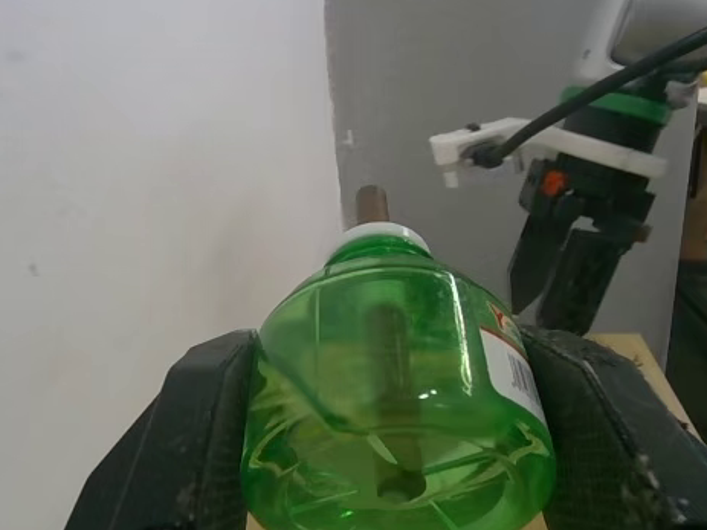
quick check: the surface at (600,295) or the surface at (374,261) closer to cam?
surface at (374,261)
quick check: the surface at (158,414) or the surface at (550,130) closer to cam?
surface at (158,414)
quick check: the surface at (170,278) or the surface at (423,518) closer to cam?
surface at (423,518)
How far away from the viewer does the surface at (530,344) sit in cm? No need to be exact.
9
